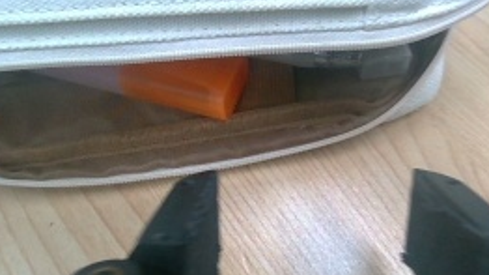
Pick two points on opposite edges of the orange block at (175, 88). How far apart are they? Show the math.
True span ≈ 4.4 cm
Edges: (122, 88), (243, 88)
Span in the image = 243 − 122 = 121 px
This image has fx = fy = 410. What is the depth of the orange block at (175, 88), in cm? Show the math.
Distance = focal length × true span ÷ span in the image = 410 × 4.4 ÷ 121 = 14.9 cm
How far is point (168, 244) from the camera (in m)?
0.069
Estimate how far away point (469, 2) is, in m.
0.119
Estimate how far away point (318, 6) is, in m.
0.107
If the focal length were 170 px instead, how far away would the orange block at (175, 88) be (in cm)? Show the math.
Distance = focal length × true span ÷ span in the image = 170 × 4.4 ÷ 121 = 6.2 cm
